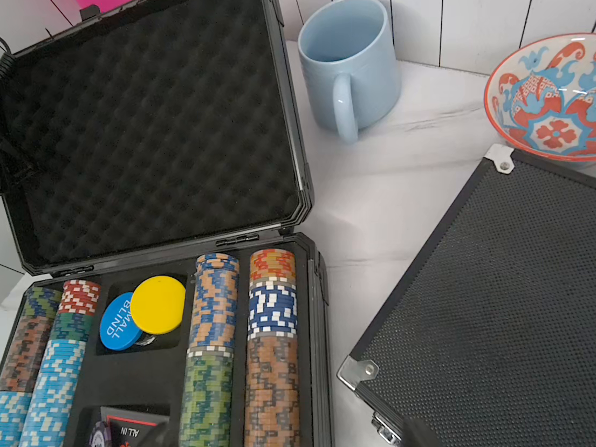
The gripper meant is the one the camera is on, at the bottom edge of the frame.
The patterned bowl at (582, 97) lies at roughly 32cm from the camera.
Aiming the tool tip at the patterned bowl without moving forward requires 25cm right and 5cm up.
